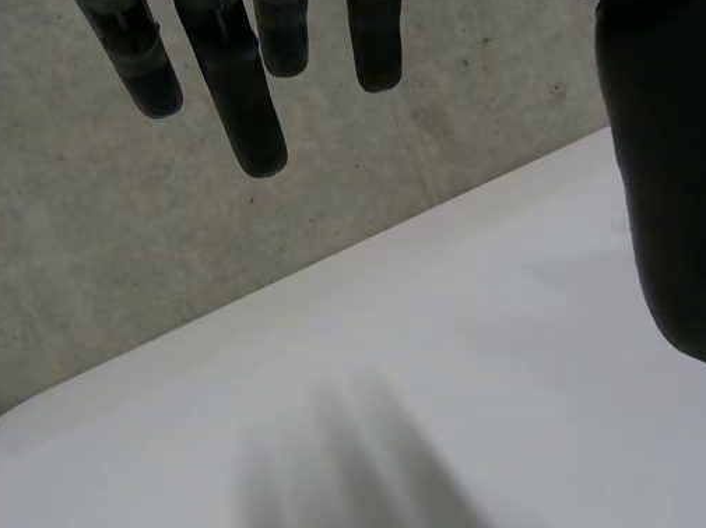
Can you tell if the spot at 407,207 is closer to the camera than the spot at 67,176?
no
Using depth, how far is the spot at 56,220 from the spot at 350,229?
The distance is about 12.6 inches.
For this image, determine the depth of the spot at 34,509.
15.0 inches or so.
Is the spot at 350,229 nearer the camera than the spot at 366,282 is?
no
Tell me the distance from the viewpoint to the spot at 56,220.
23.5 inches.
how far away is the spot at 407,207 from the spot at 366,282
Estimated: 7.4 inches.
